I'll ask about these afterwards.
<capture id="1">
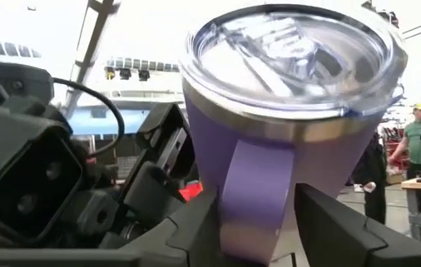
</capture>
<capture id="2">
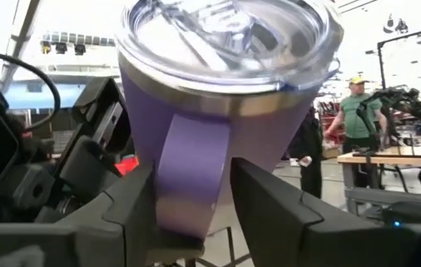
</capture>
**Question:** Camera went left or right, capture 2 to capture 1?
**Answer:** Left.

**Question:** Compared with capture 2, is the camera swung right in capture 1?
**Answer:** No.

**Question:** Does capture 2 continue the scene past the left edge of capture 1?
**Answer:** No.

